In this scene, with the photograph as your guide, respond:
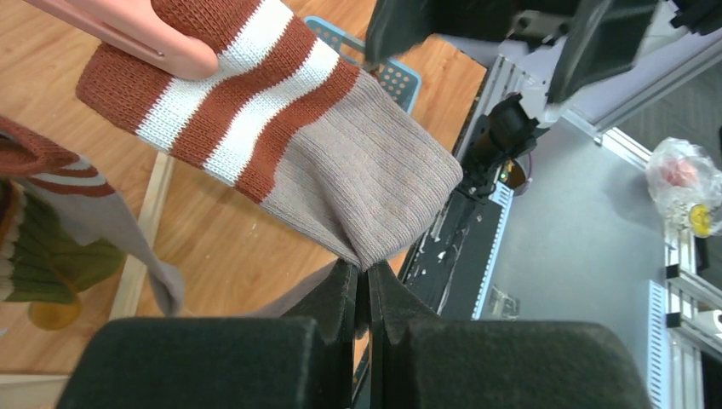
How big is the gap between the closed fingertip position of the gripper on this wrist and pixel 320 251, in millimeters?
376

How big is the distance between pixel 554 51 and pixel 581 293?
1.701 feet

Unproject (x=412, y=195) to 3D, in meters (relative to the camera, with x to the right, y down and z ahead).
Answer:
(0.015, -0.004, 0.127)

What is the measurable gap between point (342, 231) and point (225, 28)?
0.226 feet

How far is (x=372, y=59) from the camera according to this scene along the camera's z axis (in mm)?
156

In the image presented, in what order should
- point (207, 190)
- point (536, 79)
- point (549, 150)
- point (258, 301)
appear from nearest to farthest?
point (258, 301) < point (207, 190) < point (549, 150) < point (536, 79)

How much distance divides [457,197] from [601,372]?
0.623 m

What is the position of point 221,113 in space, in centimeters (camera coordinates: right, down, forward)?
(-4.4, -2.9, 11.1)

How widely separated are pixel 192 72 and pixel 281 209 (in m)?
0.047

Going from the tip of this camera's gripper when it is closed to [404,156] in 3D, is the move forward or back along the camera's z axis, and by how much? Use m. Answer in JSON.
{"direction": "back", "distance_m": 0.021}

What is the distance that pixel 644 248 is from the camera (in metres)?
0.757

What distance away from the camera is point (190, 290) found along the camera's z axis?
442 millimetres

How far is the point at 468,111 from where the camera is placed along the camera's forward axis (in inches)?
29.20

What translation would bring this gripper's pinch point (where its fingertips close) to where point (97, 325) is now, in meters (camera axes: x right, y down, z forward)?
(-0.294, 0.109, 0.247)

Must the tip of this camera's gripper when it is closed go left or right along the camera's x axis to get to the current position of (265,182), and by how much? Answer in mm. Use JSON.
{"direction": "left", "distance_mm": 31}

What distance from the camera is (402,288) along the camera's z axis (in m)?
0.100

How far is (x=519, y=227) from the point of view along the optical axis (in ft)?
2.169

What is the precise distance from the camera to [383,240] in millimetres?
120

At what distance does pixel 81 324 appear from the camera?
39.2 cm

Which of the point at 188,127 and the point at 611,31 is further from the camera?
the point at 611,31

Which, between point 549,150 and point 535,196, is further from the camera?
point 549,150

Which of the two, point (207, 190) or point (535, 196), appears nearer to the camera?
point (207, 190)

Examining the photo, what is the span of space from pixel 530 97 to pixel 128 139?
1.886 feet

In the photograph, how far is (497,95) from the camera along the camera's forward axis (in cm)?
79.5

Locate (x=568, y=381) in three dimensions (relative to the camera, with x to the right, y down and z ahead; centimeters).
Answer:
(1.7, 1.5, 3.1)

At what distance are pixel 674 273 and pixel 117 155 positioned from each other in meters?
1.006

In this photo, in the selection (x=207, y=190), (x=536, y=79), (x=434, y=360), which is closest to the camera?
(x=434, y=360)
